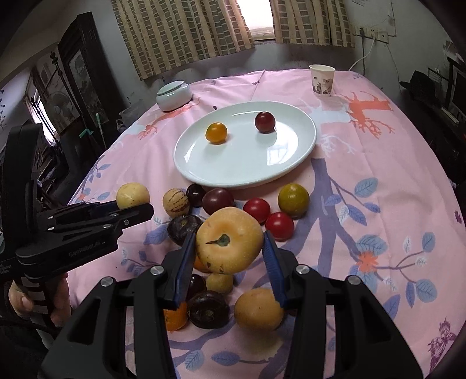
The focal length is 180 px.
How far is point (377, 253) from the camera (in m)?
0.14
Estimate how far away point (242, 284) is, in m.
0.17
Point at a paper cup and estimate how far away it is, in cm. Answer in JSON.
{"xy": [322, 74], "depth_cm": 34.0}
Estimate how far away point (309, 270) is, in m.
0.07
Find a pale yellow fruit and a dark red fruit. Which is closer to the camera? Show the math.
Pale yellow fruit: pixel (131, 194), depth ≈ 16.5 cm
Dark red fruit: pixel (264, 121), depth ≈ 30.8 cm
Comparison: 16.5 < 30.8
Answer: pale yellow fruit
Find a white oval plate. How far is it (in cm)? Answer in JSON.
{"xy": [251, 158], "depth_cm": 29.0}
